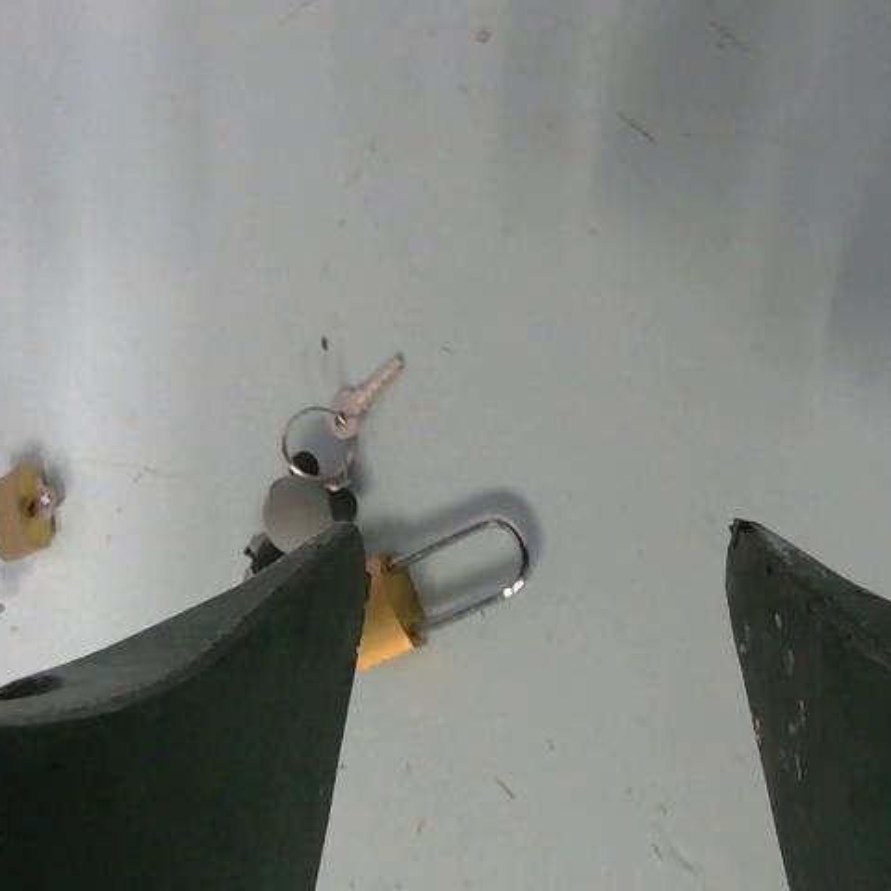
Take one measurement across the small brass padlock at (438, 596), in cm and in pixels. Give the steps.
True span ≈ 2.3 cm
Opposite edges: (420, 550), (449, 622)
Span in pixels = √((449 − 420)² + (622 − 550)²) = 78 px
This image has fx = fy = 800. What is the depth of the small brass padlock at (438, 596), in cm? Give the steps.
Distance from the camera = focal length × true span / span in pixels = 800 × 2.3 / 78 = 23.6 cm
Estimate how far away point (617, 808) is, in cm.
20.9
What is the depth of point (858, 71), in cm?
17.1
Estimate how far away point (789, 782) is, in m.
0.113
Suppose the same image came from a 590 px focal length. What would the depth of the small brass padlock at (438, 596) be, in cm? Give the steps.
Distance from the camera = focal length × true span / span in pixels = 590 × 2.3 / 78 = 17.4 cm
